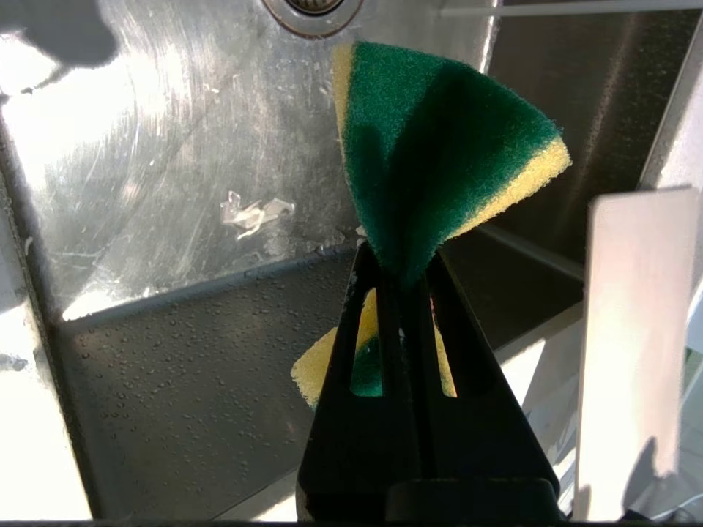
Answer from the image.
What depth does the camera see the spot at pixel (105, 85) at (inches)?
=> 12.6 inches
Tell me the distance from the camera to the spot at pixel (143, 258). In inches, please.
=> 14.9 inches
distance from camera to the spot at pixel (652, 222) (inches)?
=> 16.7 inches
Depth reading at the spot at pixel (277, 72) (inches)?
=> 15.5 inches
